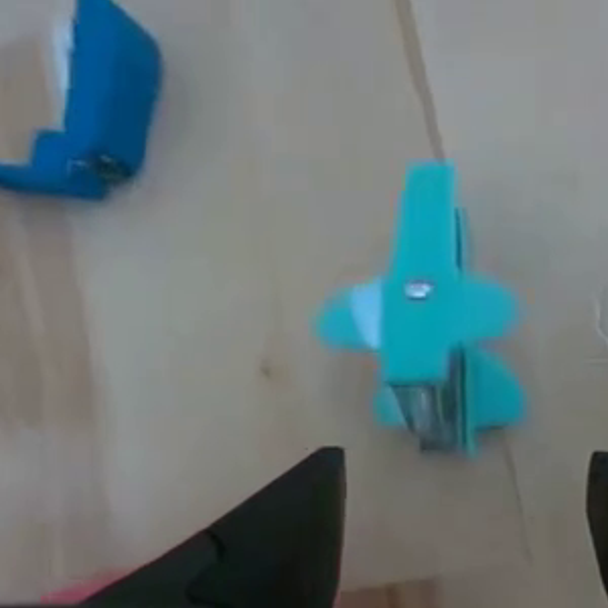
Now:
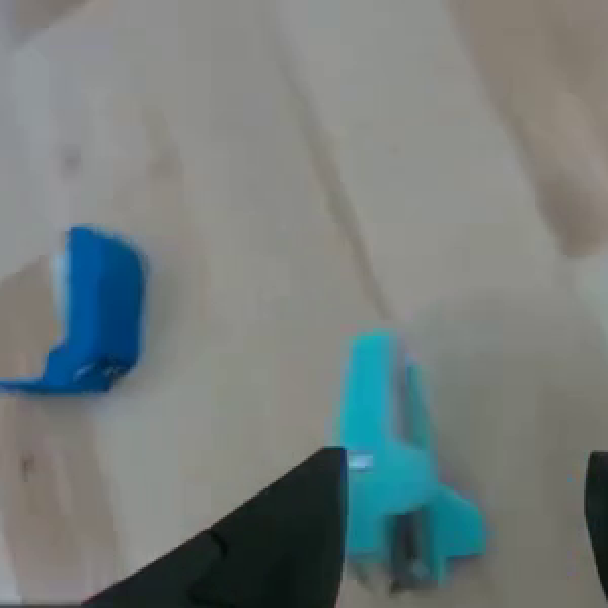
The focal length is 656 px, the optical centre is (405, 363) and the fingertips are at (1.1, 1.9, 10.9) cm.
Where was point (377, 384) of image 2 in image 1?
[451, 209]
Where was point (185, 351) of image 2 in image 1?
[193, 166]
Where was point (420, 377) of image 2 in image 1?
[471, 230]
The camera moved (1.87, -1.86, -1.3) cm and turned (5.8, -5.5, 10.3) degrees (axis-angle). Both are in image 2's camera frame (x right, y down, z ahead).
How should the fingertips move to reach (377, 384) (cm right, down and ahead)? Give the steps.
Match in image 1: (451, 209)
Lens distortion: small
Corrected for the turn = (451, 209) rotated by (-5.8, 5.5, -10.3) degrees = (491, 265)
Disparity in y = 265 - 384 = -119 px
Pixels from centre = 265 - 363 = -98 px
Depth = (focal length * move down - pixels from centre * move ahead) / disparity = (656 * (-1.86) - (-98) * (-1.3)) / (-119) = (-1220.16 - 127.4) / (-119) = -1347.56 / (-119) = 11.3 cm
Right of the camera = (x - centre x) * depth / focal length = (377 - 405) * 11.3 / 656 = -0.5 cm
Down from the camera = (y - centre y) * depth / focal length = (384 - 363) * 11.3 / 656 = 0.4 cm
From the fingertips = (right, down, depth) - fingertips = (-0.5, 0.4, 11.3) - (1.1, 1.9, 10.9) = (-1.6, -1.5, 0.4) cm
Between the fingers? maybe
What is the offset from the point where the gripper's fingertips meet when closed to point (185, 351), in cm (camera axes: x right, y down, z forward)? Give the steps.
Match in image 1: (193, 166)
Lens distortion: small
Corrected for the turn = (193, 166) rotated by (-5.8, 5.5, -10.3) degrees = (240, 274)
Disparity in y = 274 - 351 = -77 px
Pixels from centre = 274 - 363 = -89 px
Depth = (focal length * move down - pixels from centre * move ahead) / disparity = (656 * (-1.86) - (-89) * (-1.3)) / (-77) = (-1220.16 - 115.7) / (-77) = -1335.86 / (-77) = 17.3 cm
Right of the camera = (x - centre x) * depth / focal length = (185 - 405) * 17.3 / 656 = -5.8 cm
Down from the camera = (y - centre y) * depth / focal length = (351 - 363) * 17.3 / 656 = -0.3 cm
From the fingertips = (right, down, depth) - fingertips = (-5.8, -0.3, 17.3) - (1.1, 1.9, 10.9) = (-6.9, -2.2, 6.4) cm
Between the fingers? no
